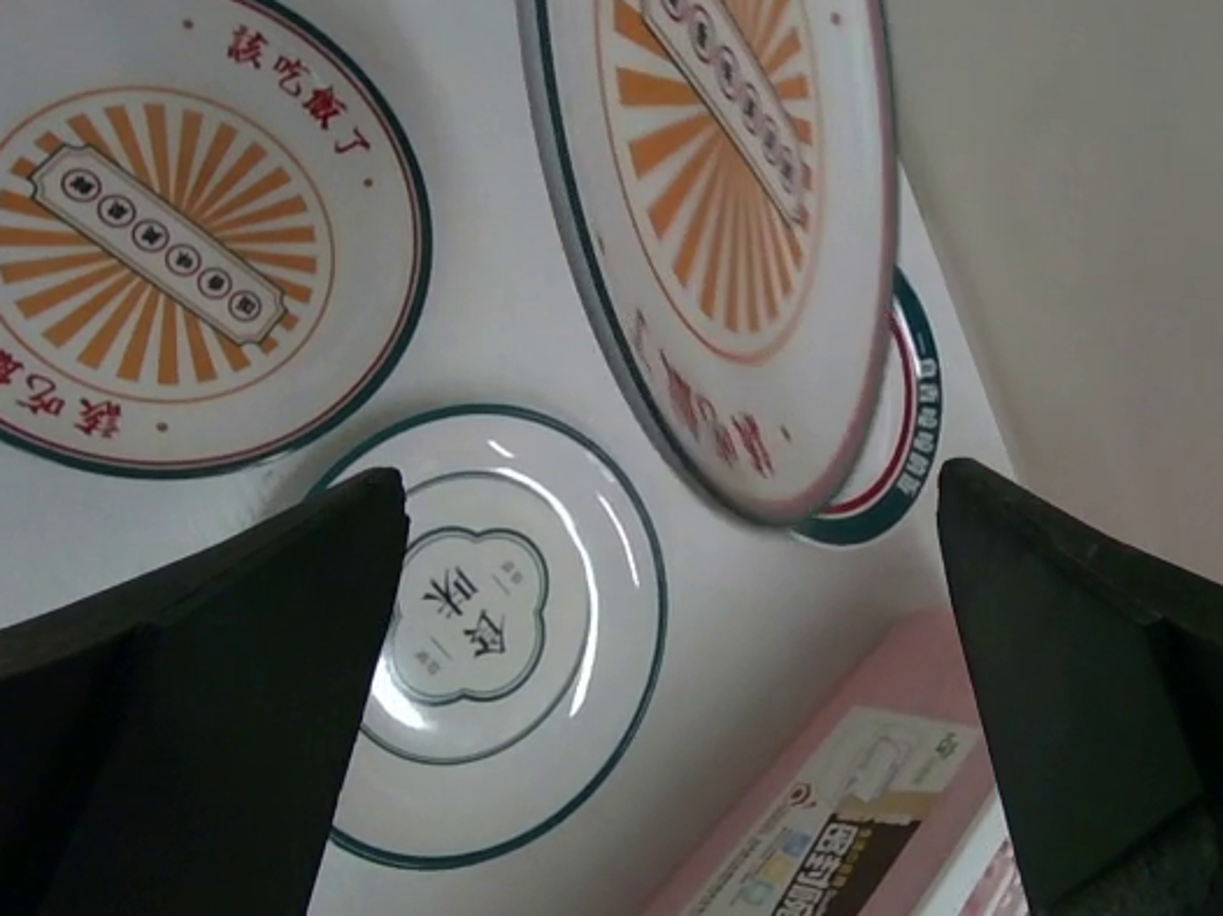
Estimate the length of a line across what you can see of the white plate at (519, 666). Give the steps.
Physical size ≈ 18.5 cm
Edges: (488, 404), (506, 850)
Size in the image = √((506 − 488)² + (850 − 404)²) = 446 px
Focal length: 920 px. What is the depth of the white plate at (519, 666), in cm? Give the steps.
Distance from the camera = focal length × physical size ÷ size in the image = 920 × 18.5 ÷ 446 = 38.2 cm
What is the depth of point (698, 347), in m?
0.171
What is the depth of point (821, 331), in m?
0.221
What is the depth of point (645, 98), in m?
0.159
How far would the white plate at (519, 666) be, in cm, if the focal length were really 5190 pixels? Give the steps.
Distance from the camera = focal length × physical size ÷ size in the image = 5190 × 18.5 ÷ 446 = 215.3 cm
